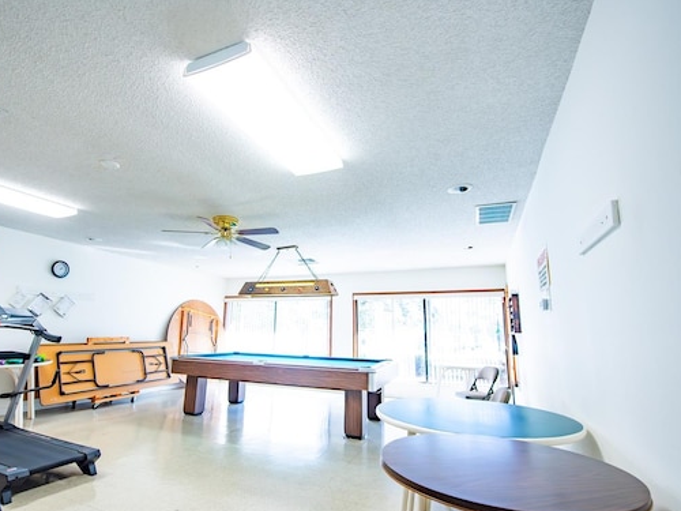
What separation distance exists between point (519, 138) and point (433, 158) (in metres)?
0.57

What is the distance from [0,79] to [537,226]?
3877 millimetres

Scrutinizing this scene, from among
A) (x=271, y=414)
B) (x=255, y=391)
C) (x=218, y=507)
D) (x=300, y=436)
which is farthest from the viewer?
(x=255, y=391)

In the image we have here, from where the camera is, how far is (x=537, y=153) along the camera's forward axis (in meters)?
2.85

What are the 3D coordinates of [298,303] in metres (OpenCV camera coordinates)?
(-0.99, 1.10, 8.34)

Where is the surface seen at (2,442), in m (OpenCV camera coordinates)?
(-2.89, 1.59, 2.82)

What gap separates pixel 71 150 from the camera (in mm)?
2618

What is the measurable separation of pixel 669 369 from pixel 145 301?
287 inches

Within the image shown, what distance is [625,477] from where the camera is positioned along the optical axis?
118 cm

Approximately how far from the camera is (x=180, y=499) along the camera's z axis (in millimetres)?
2332

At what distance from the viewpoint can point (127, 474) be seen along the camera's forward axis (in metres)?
2.67

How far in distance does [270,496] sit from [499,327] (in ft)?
18.3

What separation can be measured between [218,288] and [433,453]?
320 inches

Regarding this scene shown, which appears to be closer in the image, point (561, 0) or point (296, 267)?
point (561, 0)

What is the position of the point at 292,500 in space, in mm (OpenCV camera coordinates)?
(-339, 1675, 2426)

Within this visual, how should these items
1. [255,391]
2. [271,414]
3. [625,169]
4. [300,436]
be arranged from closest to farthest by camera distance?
[625,169] → [300,436] → [271,414] → [255,391]

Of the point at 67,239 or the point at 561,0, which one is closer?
the point at 561,0

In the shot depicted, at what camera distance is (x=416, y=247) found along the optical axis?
5.64 metres

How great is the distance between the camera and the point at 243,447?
347 cm

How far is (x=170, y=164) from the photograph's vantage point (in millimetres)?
2874

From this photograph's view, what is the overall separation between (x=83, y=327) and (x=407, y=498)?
19.2 feet

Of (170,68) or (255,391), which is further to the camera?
(255,391)

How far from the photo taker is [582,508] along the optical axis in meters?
0.92
